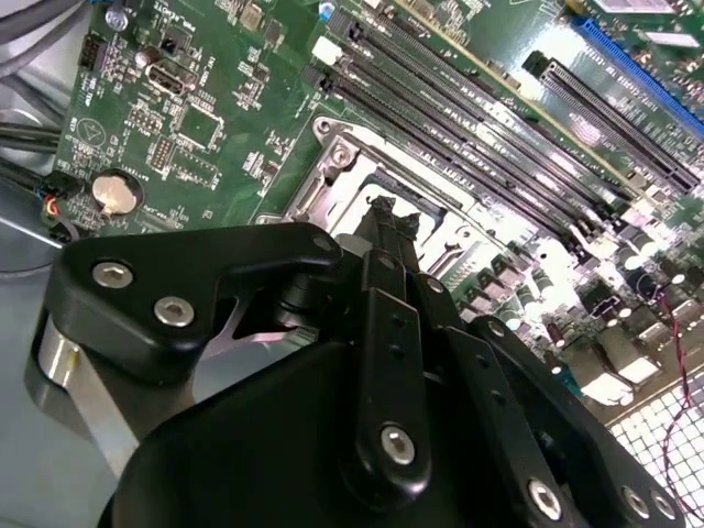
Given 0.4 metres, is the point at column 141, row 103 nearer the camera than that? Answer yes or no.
yes
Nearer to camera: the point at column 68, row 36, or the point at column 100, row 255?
the point at column 100, row 255
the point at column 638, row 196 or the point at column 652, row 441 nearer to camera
the point at column 638, row 196
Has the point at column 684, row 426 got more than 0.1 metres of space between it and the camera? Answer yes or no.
yes
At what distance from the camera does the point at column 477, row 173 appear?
approx. 0.192 metres
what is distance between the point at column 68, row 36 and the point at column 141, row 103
approx. 0.041 metres
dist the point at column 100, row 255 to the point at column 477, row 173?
approx. 0.158 metres
